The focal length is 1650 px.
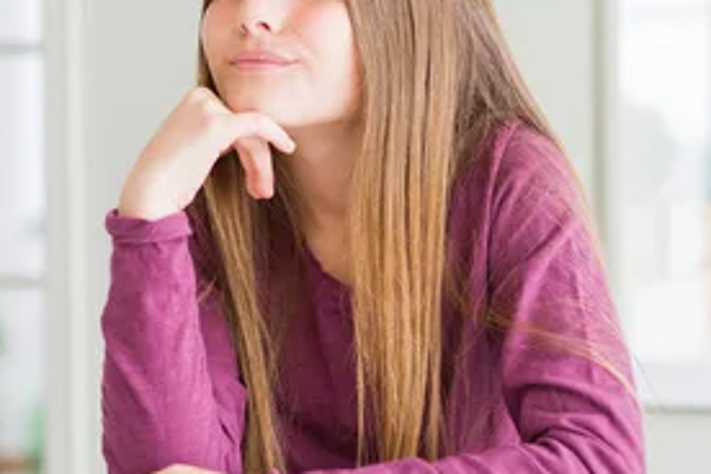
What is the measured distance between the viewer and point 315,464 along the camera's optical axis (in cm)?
152

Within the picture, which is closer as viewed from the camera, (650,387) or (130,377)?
(130,377)

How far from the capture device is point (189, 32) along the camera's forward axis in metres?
2.57

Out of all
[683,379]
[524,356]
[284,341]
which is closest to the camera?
[524,356]

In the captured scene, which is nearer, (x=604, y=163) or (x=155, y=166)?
(x=155, y=166)

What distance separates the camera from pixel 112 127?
260 cm

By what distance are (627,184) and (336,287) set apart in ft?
3.18

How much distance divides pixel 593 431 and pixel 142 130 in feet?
4.94

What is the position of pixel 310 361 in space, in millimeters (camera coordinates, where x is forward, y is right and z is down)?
(1515, -42, 115)

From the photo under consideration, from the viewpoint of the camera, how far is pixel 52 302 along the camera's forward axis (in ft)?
8.64

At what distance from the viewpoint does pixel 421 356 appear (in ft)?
4.43

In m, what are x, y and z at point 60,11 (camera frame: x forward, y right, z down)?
(2.59, -0.47, -0.36)

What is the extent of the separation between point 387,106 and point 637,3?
44.5 inches

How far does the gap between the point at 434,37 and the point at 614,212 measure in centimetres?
101

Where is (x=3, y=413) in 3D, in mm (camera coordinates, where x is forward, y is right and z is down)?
(5615, -1202, 603)

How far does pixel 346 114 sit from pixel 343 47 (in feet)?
0.24

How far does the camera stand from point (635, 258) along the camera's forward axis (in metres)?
2.40

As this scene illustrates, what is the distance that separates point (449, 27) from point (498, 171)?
14 centimetres

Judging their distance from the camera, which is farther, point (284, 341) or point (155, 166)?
point (284, 341)

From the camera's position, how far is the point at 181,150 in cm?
129

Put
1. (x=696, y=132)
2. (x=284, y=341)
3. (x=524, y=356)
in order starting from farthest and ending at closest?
1. (x=696, y=132)
2. (x=284, y=341)
3. (x=524, y=356)

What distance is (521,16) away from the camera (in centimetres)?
239

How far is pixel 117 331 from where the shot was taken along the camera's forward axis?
4.30 feet
